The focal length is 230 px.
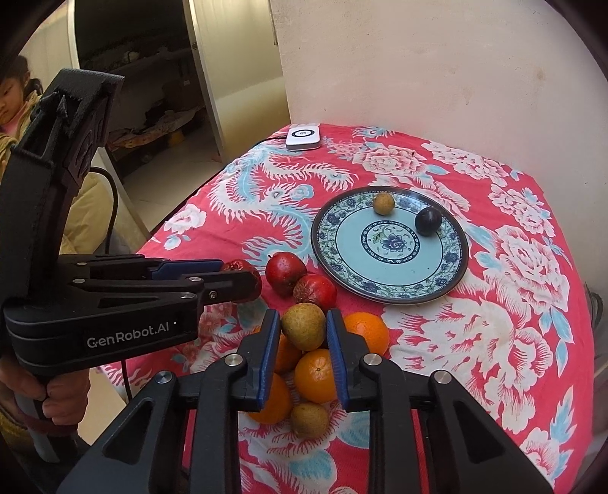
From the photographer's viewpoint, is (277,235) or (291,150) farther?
(291,150)

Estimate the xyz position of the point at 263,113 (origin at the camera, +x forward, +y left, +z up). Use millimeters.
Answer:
(1561, 321, 1105)

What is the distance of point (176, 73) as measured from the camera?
2145mm

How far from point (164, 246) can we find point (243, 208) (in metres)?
0.111

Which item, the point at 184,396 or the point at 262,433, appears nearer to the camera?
the point at 184,396

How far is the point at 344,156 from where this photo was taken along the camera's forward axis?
0.337 metres

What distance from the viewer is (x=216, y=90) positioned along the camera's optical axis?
44.24 inches

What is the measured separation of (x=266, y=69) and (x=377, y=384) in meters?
2.018

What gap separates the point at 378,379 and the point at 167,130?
3.056 meters

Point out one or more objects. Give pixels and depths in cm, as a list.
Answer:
- small brown fruit (383, 203): 22.0 cm
- dark plum (428, 220): 19.4 cm
- brown pear (304, 329): 11.7 cm
- small pear (310, 420): 10.4 cm
- blue patterned plate (323, 247): 20.4 cm

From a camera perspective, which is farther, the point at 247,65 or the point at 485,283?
the point at 247,65

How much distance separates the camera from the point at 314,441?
109 mm

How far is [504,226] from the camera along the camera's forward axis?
20.9 centimetres

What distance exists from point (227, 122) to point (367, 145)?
133.1cm

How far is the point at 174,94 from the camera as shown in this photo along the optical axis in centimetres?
220.2

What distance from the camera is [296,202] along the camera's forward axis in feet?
0.881

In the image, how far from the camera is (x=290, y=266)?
0.174 m

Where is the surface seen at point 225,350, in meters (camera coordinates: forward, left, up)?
(0.158, 0.060, -0.071)
